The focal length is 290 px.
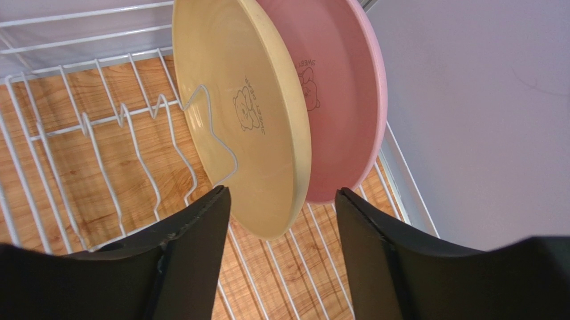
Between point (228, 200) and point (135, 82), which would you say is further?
point (135, 82)

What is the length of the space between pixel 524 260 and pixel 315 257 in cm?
31.9

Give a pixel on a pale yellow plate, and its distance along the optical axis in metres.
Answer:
(248, 113), 0.221 metres

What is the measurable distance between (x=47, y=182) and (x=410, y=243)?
301mm

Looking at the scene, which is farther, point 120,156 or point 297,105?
point 120,156

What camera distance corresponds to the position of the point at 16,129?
0.253 metres

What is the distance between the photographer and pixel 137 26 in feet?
0.880

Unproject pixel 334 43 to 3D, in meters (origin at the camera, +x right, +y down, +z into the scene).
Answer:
(0.038, -0.082, 0.202)

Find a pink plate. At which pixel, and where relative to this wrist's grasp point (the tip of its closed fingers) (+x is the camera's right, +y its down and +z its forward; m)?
(341, 100), offset (0.044, -0.060, 0.059)

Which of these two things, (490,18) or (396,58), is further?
(396,58)

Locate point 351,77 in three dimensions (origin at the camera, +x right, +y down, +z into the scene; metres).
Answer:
(0.047, -0.055, 0.194)

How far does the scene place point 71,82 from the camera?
0.275 meters

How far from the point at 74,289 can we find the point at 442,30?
376mm

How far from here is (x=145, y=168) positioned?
0.933 ft

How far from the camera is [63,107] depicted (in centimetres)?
26.9

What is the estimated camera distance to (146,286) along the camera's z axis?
0.061 m

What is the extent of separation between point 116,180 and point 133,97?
0.087 m

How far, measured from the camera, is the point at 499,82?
283 mm

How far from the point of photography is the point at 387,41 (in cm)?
37.6
